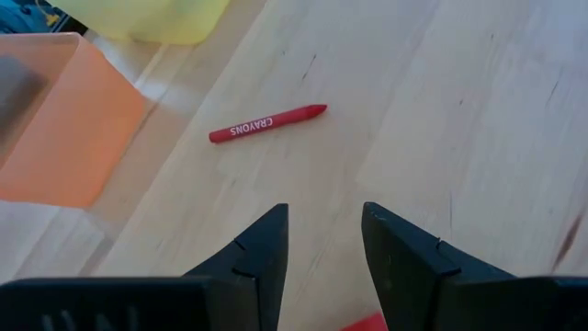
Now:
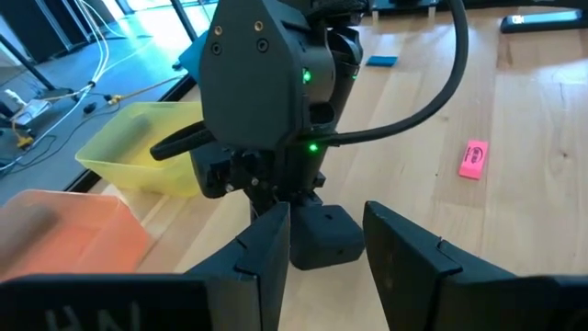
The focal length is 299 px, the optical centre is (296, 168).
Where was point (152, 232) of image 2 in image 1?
[149, 94]
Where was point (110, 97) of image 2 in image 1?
out of view
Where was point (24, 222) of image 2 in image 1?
out of view
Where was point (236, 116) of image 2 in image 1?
moved
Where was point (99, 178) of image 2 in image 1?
[85, 29]
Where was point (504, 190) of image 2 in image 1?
out of view
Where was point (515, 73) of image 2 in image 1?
out of view
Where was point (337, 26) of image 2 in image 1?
moved
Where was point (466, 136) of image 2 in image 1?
out of view
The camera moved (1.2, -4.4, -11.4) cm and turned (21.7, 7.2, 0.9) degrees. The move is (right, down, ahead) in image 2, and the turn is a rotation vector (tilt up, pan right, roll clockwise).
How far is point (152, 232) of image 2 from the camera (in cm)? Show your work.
Match in image 1: (149, 94)
Lens distortion: small
Corrected for the turn = (149, 94) rotated by (-21.7, -7.2, -0.9) degrees = (102, 211)
Disparity in x = 102 - 152 = -50 px
Pixels from centre = 102 - 296 = -194 px
Depth = (focal length · move right - pixels from centre · move ahead) / disparity = (299 · 1.2 - (-194) · (-11.4)) / (-50) = (358.8 - 2211.6) / (-50) = -1852.8 / (-50) = 37.1 cm
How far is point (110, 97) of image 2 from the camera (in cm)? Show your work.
Match in image 1: out of view, so can't triangulate
Estimated depth ≈ 288.3 cm
